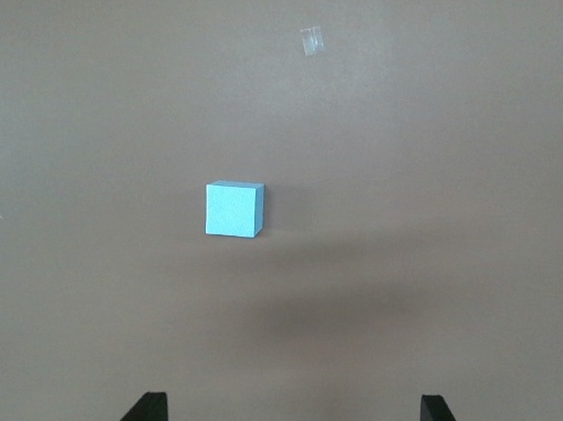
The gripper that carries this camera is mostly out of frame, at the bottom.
Looking at the image, is the blue block at pixel (235, 202) situated on the gripper's left or right? Reply in plain English. Looks like left.
How far past the fingertips, in the pointing direction, is the blue block at pixel (235, 202) (m)? Reply in plain English. Around 0.352 m to go.
For the blue block at pixel (235, 202), give the up-or-down offset from the gripper's boresight in the wrist image. [m] Reply in plain English. Nudge it 0.077 m up.
